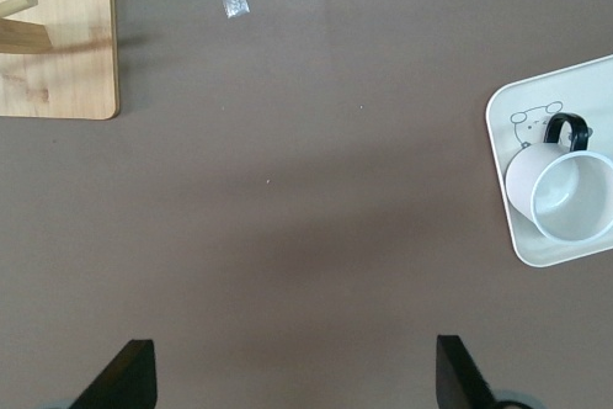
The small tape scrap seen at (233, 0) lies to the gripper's left.
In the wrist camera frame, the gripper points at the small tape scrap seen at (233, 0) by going up.
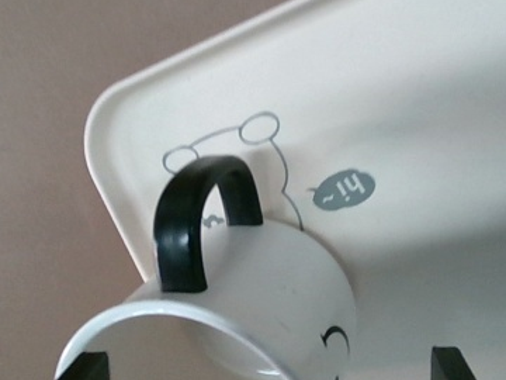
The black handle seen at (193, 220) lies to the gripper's left.
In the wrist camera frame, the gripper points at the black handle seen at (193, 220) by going up.
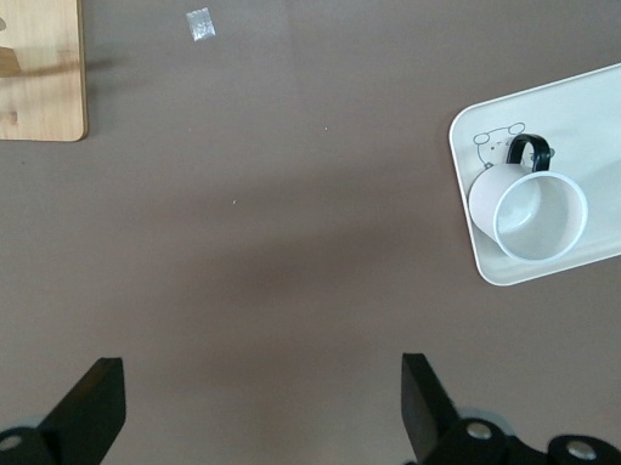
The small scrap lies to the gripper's left.
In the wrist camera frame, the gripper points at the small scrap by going up.
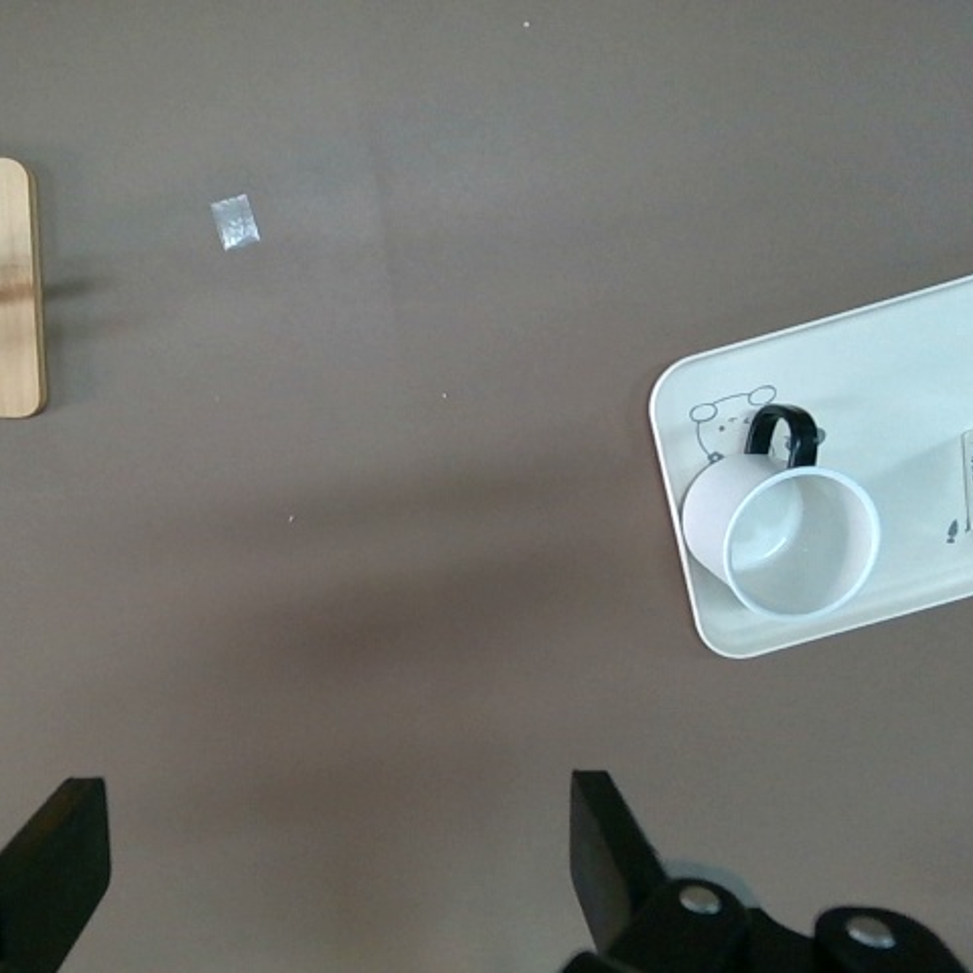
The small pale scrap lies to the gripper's left.
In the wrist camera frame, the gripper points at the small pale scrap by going up.
